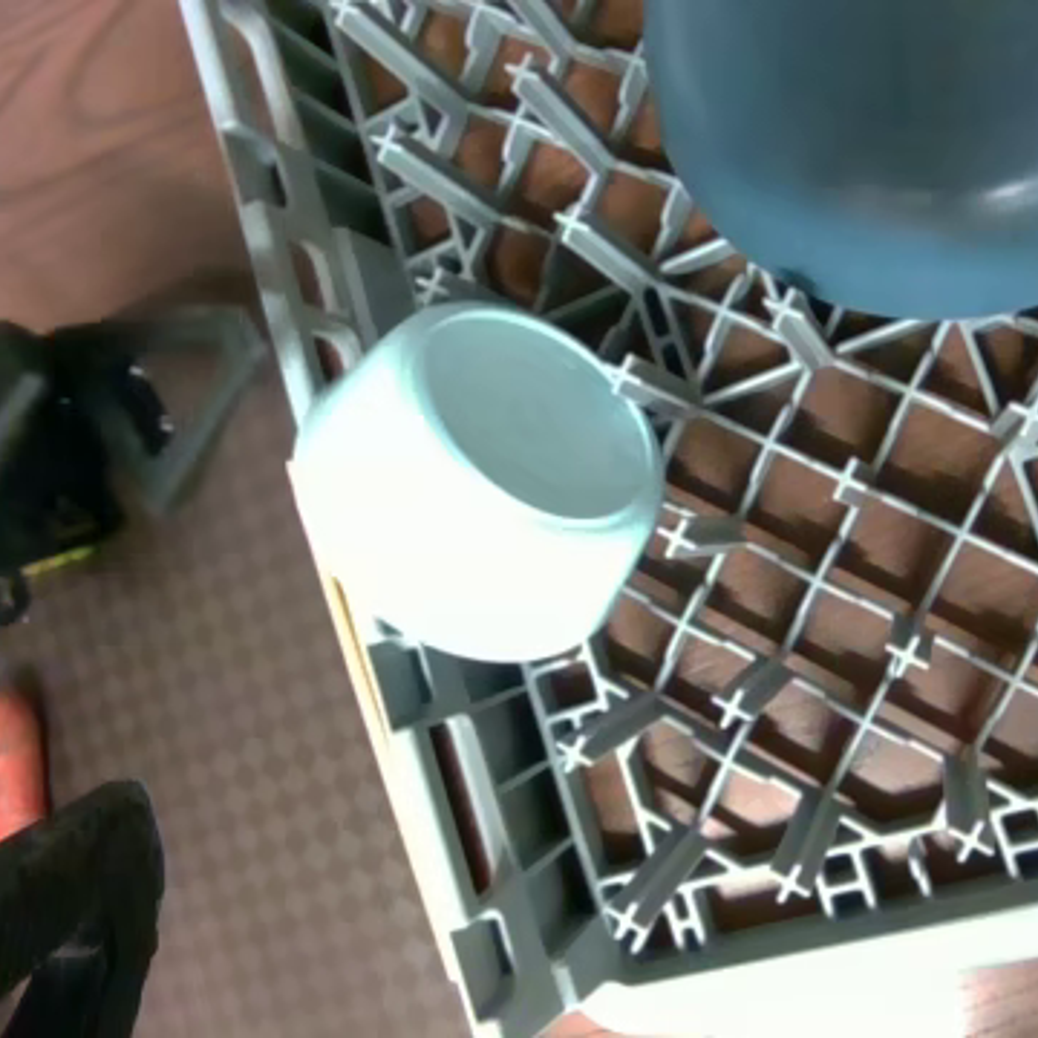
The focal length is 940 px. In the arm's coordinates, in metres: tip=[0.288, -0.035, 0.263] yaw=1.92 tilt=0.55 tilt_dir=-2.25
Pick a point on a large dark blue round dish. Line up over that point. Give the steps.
Large dark blue round dish: at (947, 154)
Going straight down, the gripper lands at: (864, 634)
Gap right in the image ≈ 0.031 m
Gap up in the image ≈ 0.139 m
Image right, in the arm's axes = (cos(yaw), sin(yaw)) = (cos(1.92), sin(1.92)) = (-0.342, 0.940)
Image up, in the arm's axes = (-sin(yaw), cos(yaw)) = (-0.940, -0.342)
Move = gap right · image right + gap up · image up = 0.031 · (-0.342, 0.940) + 0.139 · (-0.940, -0.342) = (-0.141, -0.018) m
New position = tip + move = (0.288, -0.035) + (-0.141, -0.018) = (0.147, -0.053) m
Length of the move = √((-0.141)² + (-0.018)²) = 0.142 m
Lined up before the move (within 0.02 m)? 0.142 ≥ 0.02, so no
